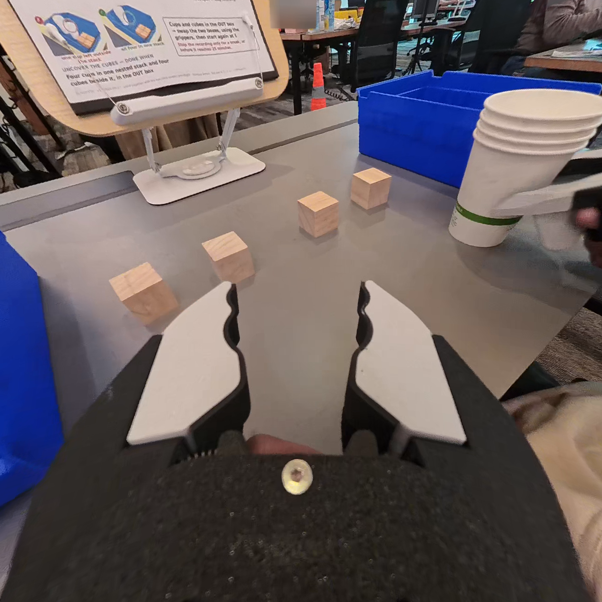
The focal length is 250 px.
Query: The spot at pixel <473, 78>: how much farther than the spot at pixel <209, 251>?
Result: 20.2 cm
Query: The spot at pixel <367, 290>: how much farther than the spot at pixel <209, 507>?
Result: 6.9 cm
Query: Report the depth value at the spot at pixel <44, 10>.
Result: 27.2 cm
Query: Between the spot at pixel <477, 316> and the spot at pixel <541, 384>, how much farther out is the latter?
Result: 10.0 cm
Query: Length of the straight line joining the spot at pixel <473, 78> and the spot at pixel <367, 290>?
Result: 61.2 cm
